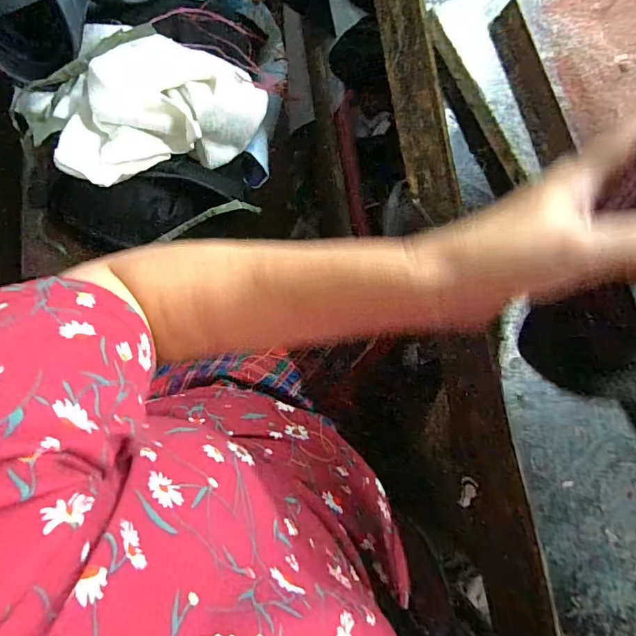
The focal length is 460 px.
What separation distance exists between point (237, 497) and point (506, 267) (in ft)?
0.58

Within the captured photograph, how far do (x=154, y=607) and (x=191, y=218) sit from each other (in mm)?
375

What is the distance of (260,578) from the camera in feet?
0.76

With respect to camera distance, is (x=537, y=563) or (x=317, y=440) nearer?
(x=537, y=563)

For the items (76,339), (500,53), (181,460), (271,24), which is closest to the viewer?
(76,339)

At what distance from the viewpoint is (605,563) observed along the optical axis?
1.312ft

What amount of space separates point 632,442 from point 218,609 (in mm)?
354

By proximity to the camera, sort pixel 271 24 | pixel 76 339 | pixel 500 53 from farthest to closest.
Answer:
pixel 271 24, pixel 500 53, pixel 76 339

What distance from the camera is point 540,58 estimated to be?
0.37 metres

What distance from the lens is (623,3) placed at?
1.275ft

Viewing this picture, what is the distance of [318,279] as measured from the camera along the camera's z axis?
0.826 feet

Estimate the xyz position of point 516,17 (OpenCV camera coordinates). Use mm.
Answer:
(158, -246, 367)

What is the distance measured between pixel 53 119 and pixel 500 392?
0.51 metres

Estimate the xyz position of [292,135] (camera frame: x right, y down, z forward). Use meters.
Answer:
(-0.063, -0.413, 0.979)

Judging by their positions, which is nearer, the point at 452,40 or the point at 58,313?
the point at 58,313

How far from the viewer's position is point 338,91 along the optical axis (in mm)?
875

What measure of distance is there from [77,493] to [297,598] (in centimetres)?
12.6

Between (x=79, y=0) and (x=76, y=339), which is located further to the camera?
(x=79, y=0)

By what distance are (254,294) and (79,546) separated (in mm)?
150

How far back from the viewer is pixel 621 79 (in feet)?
1.24

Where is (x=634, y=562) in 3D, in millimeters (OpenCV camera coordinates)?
(223, 171, 405)

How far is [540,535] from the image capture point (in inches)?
15.32

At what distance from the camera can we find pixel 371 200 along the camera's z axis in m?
0.80
